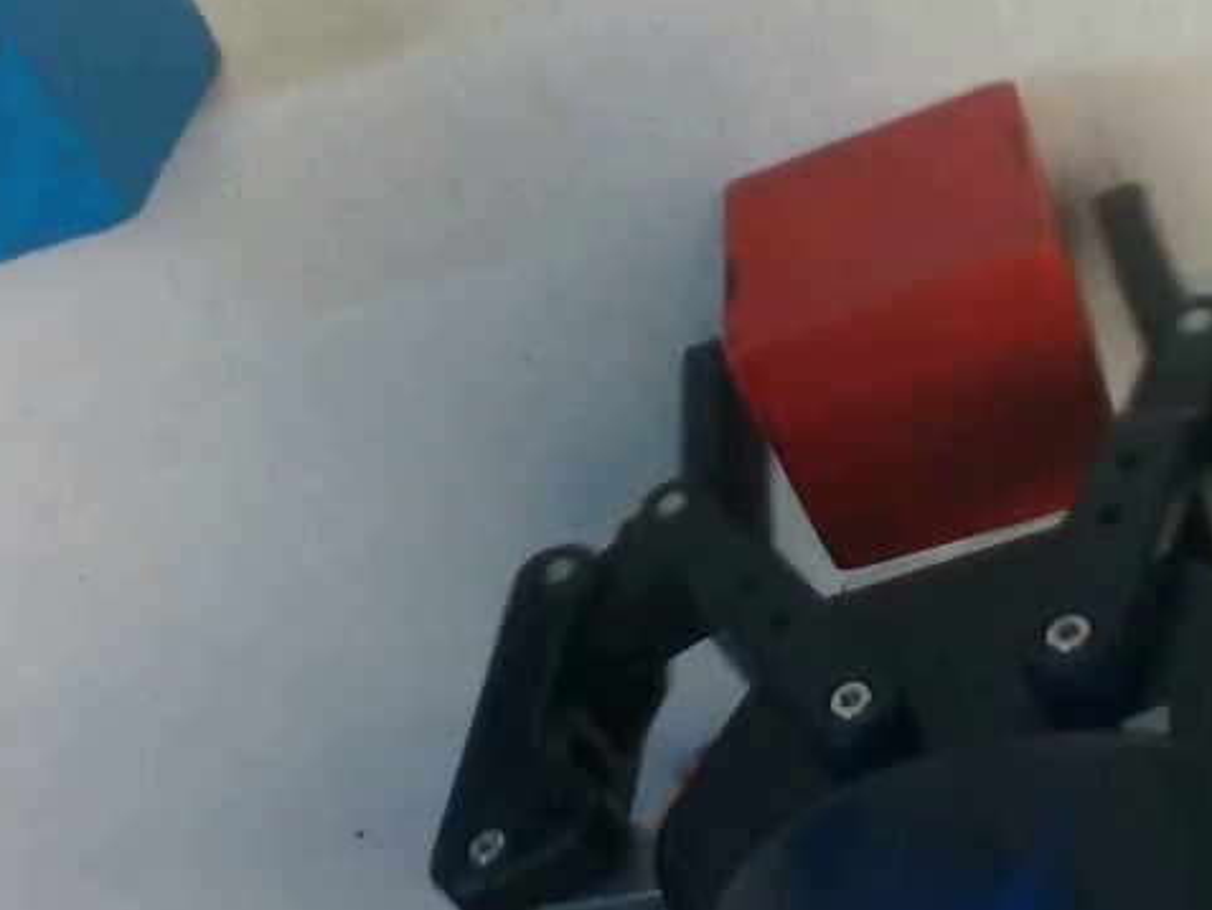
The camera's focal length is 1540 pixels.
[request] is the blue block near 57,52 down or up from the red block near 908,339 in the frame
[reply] up
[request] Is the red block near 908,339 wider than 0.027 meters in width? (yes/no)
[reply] yes
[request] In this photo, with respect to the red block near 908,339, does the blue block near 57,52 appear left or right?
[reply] left
